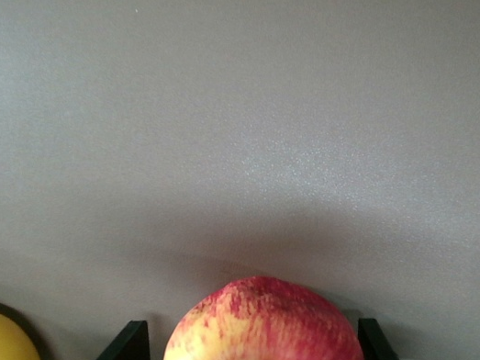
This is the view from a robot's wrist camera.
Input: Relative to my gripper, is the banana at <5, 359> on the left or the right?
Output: Left
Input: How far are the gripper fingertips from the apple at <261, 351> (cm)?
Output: 6.2 cm
